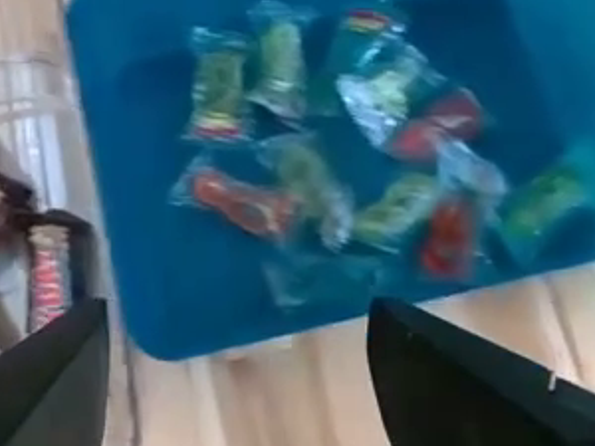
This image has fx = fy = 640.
lens-to-spot at pixel (x=322, y=10) distance: 36.7 cm
the spot at pixel (x=84, y=217) camera range: 33.2 cm
depth at the spot at pixel (x=274, y=139): 34.4 cm
depth to the spot at pixel (x=528, y=298): 35.0 cm
camera depth of the spot at pixel (x=498, y=177): 34.0 cm
direct distance the spot at pixel (x=274, y=139)–the spot at pixel (x=367, y=88): 5.4 cm
